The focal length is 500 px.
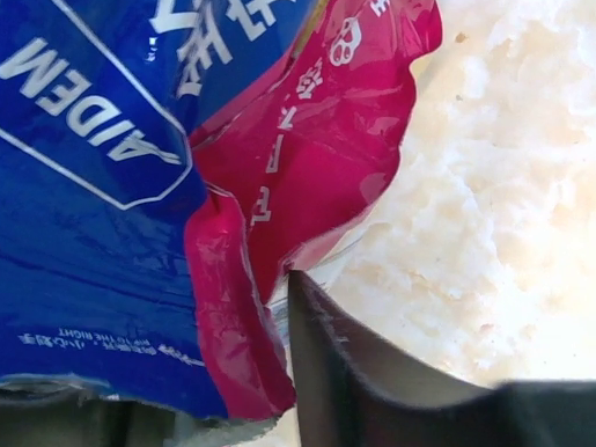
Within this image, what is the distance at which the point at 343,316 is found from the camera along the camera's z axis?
0.111 metres

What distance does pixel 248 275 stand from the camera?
11.1cm

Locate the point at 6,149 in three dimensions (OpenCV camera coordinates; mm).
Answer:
(-47, -12, 75)

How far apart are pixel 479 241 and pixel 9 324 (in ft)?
0.829

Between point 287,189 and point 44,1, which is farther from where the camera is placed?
point 287,189

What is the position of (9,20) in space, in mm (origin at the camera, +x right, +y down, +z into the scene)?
(-41, -29, 66)

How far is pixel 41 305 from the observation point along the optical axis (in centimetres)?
8.1

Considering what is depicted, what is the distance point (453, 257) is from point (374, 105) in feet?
0.352

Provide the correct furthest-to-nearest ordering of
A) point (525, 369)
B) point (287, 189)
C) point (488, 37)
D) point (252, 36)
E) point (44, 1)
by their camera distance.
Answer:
point (488, 37) → point (525, 369) → point (287, 189) → point (252, 36) → point (44, 1)

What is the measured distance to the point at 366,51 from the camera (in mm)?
217

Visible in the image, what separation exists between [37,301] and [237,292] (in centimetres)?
4.1

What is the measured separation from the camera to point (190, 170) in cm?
10.7

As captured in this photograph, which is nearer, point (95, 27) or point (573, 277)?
point (95, 27)

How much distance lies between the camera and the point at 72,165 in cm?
8.6

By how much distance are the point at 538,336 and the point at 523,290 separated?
2.5cm

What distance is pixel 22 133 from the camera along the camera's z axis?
76 millimetres

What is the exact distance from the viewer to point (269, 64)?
0.126 metres

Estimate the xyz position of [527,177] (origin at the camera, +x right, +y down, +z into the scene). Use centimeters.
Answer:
(12.5, -2.5, 28.9)

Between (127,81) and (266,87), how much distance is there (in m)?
0.055

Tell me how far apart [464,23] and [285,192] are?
199mm

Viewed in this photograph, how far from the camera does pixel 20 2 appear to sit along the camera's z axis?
65 mm

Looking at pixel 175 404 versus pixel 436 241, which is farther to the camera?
pixel 436 241

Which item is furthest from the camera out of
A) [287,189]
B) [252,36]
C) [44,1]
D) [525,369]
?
[525,369]
